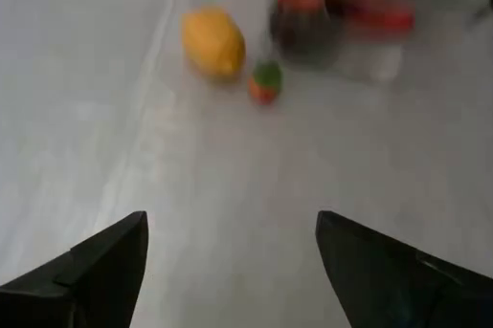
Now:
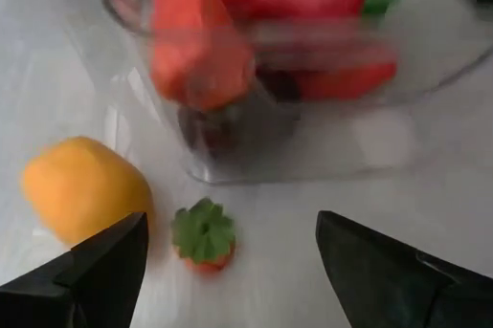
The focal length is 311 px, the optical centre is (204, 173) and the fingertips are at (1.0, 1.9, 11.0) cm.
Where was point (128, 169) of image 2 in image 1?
[238, 32]
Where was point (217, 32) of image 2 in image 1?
out of view
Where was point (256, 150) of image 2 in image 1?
[307, 48]
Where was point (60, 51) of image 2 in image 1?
out of view
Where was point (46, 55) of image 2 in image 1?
out of view
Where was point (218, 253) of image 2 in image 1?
[272, 84]
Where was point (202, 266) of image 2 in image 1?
[259, 95]
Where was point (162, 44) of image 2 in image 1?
out of view
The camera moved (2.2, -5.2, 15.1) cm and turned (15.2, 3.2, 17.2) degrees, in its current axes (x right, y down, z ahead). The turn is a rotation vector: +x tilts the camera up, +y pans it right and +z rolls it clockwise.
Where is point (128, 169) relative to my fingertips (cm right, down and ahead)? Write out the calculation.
Same point in image 1: (238, 32)
Lens distortion: small
Without the rotation = (238, 32) rotated by (-15.2, -3.2, -17.2) degrees = (191, 121)
Shift in x = 191 − 128 = 63 px
Pixels from centre = 191 − 204 = -13 px
Depth = (focal length × move right − pixels from centre × move ahead) / shift = (311 × 2.2 − (-13) × 15.1) / 63 = (684.2 − (-196.3)) / 63 = 880.5 / 63 = 14.0 cm
Right of the camera = (x − centre x) × depth / focal length = (128 − 204) × 14.0 / 311 = -3.4 cm
Down from the camera = (y − centre y) × depth / focal length = (169 − 173) × 14.0 / 311 = -0.2 cm
From the fingertips = (right, down, depth) − fingertips = (-3.4, -0.2, 14.0) − (1.0, 1.9, 11.0) = (-4.4, -2.1, 3.0) cm
If I closed now, would that point be between the fingertips? no
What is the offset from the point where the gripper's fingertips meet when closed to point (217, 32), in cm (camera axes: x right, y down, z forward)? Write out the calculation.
Same point in image 1: out of view, so can't triangulate
Estimated depth ≈ 10.7 cm
Right of the camera = (x − centre x) × depth / focal length = (217 − 204) × 10.7 / 311 = 0.4 cm
Down from the camera = (y − centre y) × depth / focal length = (32 − 173) × 10.7 / 311 = -4.9 cm
From the fingertips = (right, down, depth) − fingertips = (0.4, -4.9, 10.7) − (1.0, 1.9, 11.0) = (-0.6, -6.8, -0.3) cm
If I closed now, would that point be between the fingertips? no
